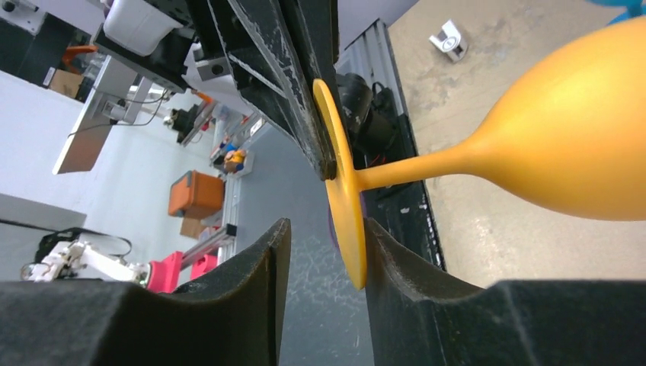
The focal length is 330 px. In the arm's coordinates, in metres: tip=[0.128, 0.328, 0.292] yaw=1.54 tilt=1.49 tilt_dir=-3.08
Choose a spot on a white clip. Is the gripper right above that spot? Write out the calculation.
White clip: at (449, 42)
Spot straight below the gripper: (541, 309)
Error right in the picture ~ 0.003 m
Error up in the picture ~ 0.365 m
Picture right, in the arm's axes = (cos(yaw), sin(yaw)) = (cos(1.54), sin(1.54)) = (0.031, 1.000)
Picture up, in the arm's axes = (-sin(yaw), cos(yaw)) = (-1.000, 0.031)
Move = error right * picture right + error up * picture up = 0.003 * (0.031, 1.000) + 0.365 * (-1.000, 0.031) = (-0.365, 0.014) m
Target = tip + move = (0.128, 0.328) + (-0.365, 0.014) = (-0.237, 0.342) m
Distance to move = sqrt((-0.365)**2 + 0.014**2) = 0.365 m
Lined up (within 0.02 m)? 0.365 >= 0.02, so no
